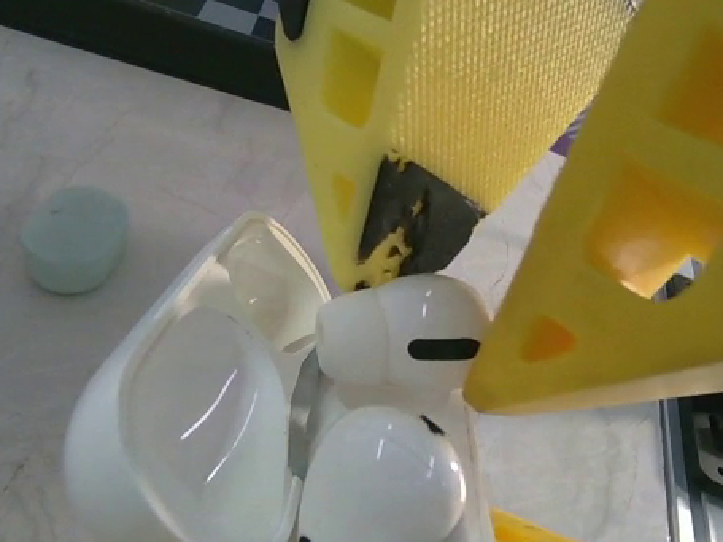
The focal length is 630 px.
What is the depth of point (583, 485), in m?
0.32
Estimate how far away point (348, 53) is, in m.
0.08
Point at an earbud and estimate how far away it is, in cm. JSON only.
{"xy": [382, 499], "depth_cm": 5.4}
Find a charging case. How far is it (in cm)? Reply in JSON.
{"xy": [181, 482], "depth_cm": 5.2}
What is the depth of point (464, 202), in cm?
8.8
